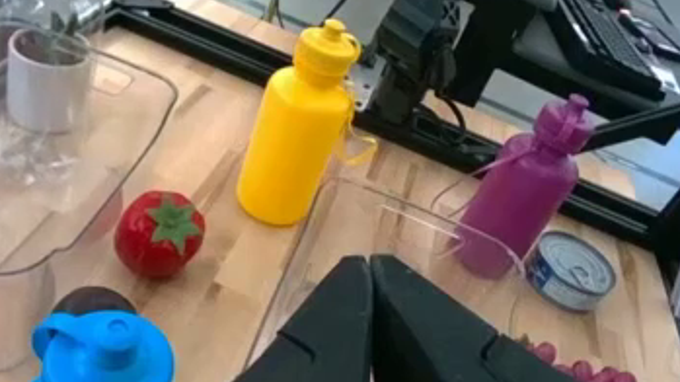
Taking rightward in the camera view as positive, is the sideways position of the blue bottle at pixel (102, 349) minus that of the gripper negative or positive?
Options: positive | negative
=> negative
Using a camera frame where z increases straight out from the lens, is the z value of the blue bottle at pixel (102, 349) larger than that of the cap at pixel (328, 47)?
Options: yes | no
=> no
If a person looks straight into the lens, is the blue bottle at pixel (102, 349) on their left side relative to the cap at pixel (328, 47)?
Options: no | yes
=> no
